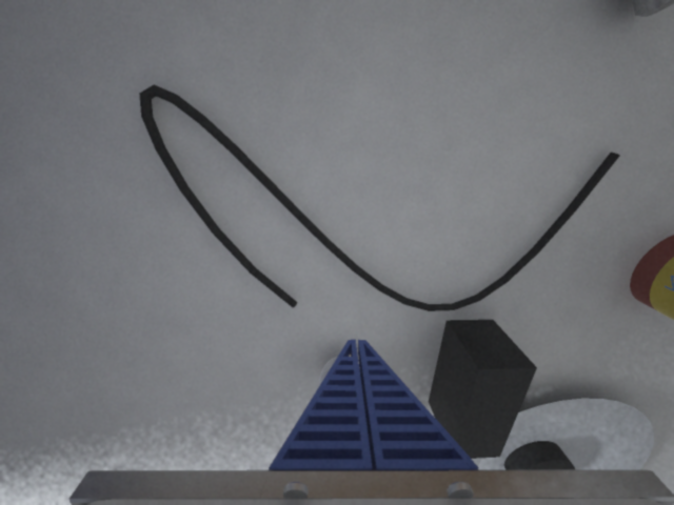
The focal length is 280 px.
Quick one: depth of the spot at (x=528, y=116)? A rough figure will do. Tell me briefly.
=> I'd say 17 cm.
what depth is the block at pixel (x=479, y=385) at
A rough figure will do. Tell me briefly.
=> About 19 cm from the camera.
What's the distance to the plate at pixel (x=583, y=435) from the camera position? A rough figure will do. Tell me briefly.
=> Somewhere near 30 cm.
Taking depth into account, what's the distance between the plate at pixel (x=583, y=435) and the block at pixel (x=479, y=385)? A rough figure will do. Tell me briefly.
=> approx 22 cm
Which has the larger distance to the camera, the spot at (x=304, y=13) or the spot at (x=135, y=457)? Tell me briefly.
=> I'd go with the spot at (x=135, y=457).
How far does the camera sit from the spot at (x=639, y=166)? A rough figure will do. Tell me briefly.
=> The spot at (x=639, y=166) sits about 19 cm away.
